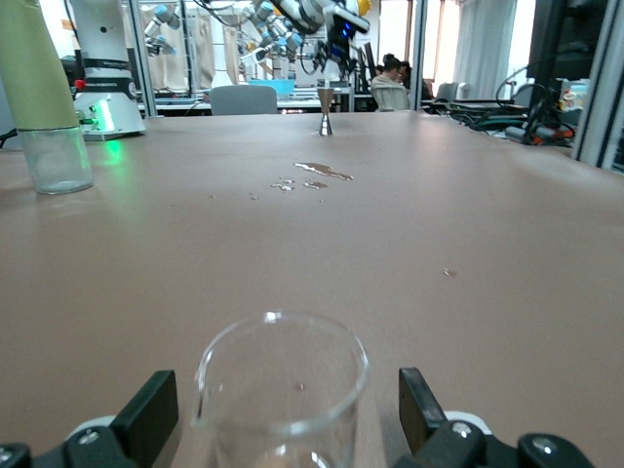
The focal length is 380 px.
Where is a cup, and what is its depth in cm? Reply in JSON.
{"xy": [280, 379], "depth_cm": 18.7}
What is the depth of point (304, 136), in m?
0.976
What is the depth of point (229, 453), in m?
0.150
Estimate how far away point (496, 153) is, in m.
0.715
